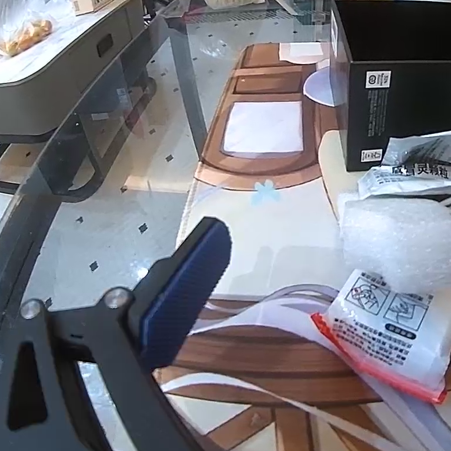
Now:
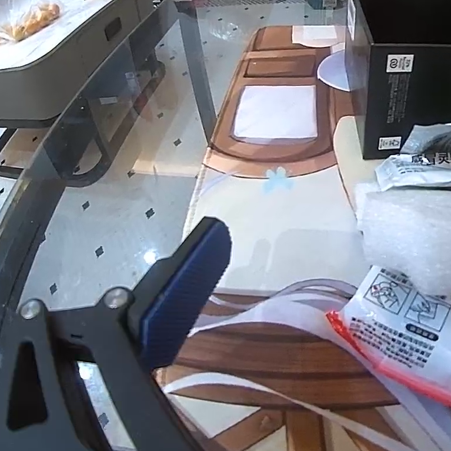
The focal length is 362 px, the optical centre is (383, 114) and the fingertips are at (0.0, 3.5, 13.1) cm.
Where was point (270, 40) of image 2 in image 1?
[258, 58]
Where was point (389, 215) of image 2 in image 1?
[365, 221]
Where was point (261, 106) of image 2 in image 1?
[250, 122]
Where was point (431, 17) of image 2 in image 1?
[412, 33]
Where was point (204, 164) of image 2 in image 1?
[195, 178]
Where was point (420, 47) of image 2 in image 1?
[398, 63]
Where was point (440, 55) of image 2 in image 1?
[418, 71]
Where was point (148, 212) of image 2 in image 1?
[141, 227]
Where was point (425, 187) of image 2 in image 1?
[402, 196]
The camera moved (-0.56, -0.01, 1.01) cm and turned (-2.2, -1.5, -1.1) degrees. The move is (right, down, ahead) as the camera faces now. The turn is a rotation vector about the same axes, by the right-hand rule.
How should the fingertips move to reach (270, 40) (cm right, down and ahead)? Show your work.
Same point in image 1: (258, 58)
Lens distortion: small
Corrected for the turn = (258, 58) rotated by (2.2, 1.5, 1.1) degrees = (269, 42)
Shift in y = 42 − 40 = 2 px, too small to triangulate
Depth ≈ 33.1 cm
Right of the camera ≈ -10.9 cm
Down from the camera ≈ -7.1 cm
From the fingertips = (right, down, depth) − fingertips = (-10.9, -7.1, 33.1) − (0.0, 3.5, 13.1) = (-10.9, -10.6, 20.0) cm
If I closed now, would that point be between the fingertips? no
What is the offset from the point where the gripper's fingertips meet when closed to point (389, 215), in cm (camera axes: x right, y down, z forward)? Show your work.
Same point in image 1: (365, 221)
Lens distortion: small
Corrected for the turn = (365, 221) rotated by (2.2, 1.5, 1.1) degrees = (373, 206)
Shift in x = 373 − 389 = -16 px
Pixels from centre = 373 − 383 = -10 px
Depth = (focal length × move right − pixels from centre × move ahead) ÷ shift = (362 × (-0.56) − (-10) × 1.01) ÷ (-16) = (-202.72 − (-10.1)) ÷ (-16) = -192.62 ÷ (-16) = 12.0 cm
Right of the camera = (x − centre x) × depth ÷ focal length = (389 − 383) × 12.0 ÷ 362 = 0.2 cm
Down from the camera = (y − centre y) × depth ÷ focal length = (215 − 114) × 12.0 ÷ 362 = 3.3 cm
From the fingertips = (right, down, depth) − fingertips = (0.2, 3.3, 12.0) − (0.0, 3.5, 13.1) = (0.2, -0.2, -1.1) cm
If I closed now, would that point be between the fingertips? yes
